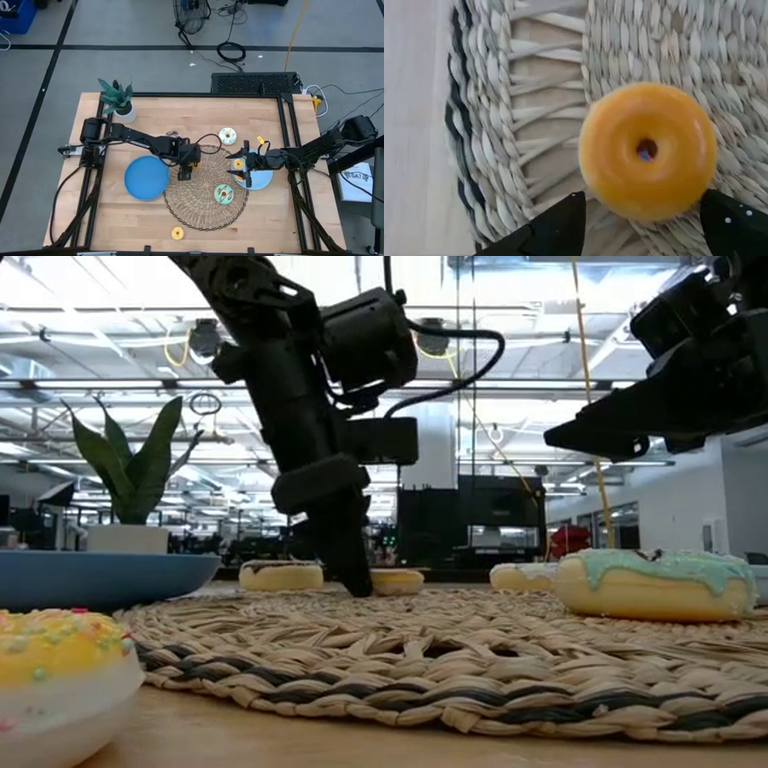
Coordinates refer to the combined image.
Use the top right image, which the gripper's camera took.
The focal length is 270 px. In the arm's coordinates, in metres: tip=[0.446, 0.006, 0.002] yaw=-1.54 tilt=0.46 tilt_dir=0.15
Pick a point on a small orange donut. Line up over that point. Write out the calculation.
Small orange donut: at (648, 152)
Spot straight below the gripper: (641, 197)
Error right in the image ≈ 0.003 m
Error up in the image ≈ 0.017 m
Image right, in the arm's axes = (cos(yaw), sin(yaw)) = (cos(-1.54), sin(-1.54)) = (0.031, -1.000)
Image up, in the arm's axes = (-sin(yaw), cos(yaw)) = (1.000, 0.031)
Move = error right × image right + error up × image up = 0.003 × (0.031, -1.000) + 0.017 × (1.000, 0.031) = (0.017, -0.002) m
New position = tip + move = (0.446, 0.006) + (0.017, -0.002) = (0.463, 0.004) m
Length of the move = √(0.017² + (-0.002)²) = 0.017 m
Lined up to begin with (within 0.02 m)? 0.017 < 0.02, so yes
